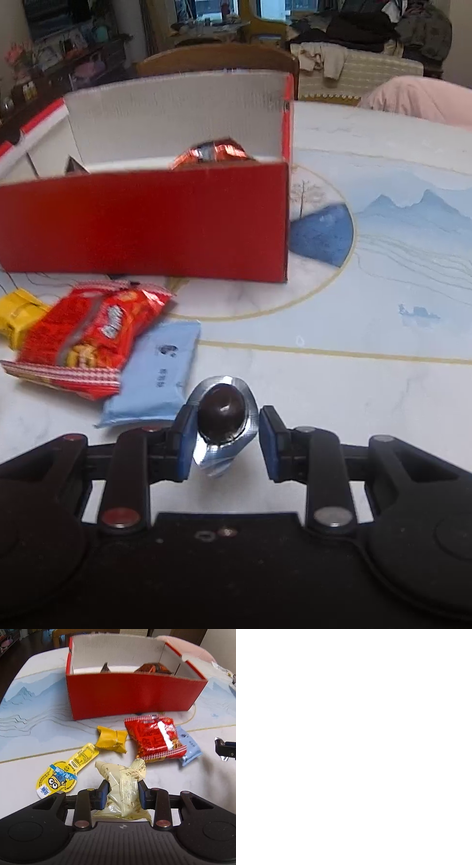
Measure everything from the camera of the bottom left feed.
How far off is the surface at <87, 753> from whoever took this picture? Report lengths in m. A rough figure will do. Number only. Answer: 0.22
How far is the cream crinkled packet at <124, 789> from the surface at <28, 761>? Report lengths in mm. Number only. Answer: 189
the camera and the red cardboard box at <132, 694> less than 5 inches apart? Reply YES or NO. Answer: NO
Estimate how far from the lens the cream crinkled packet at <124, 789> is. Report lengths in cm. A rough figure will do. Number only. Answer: 13
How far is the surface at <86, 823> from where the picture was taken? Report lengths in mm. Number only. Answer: 60
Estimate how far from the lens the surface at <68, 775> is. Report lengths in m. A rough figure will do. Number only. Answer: 0.20
